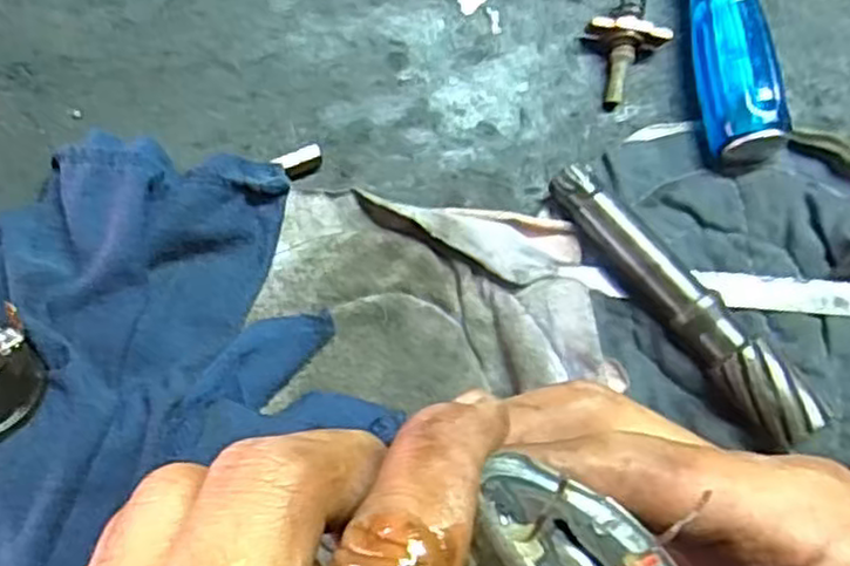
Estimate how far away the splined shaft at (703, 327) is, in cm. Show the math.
Endpoints: (563, 169), (808, 444)
Real span: about 12.4 cm
Span in pixels = sqrt((808 - 563)^2 + (444 - 169)^2) = 368 px
Focal length: about 800 px
Depth = focal length * real span / span in pixels = 800 * 12.4 / 368 = 27.0 cm
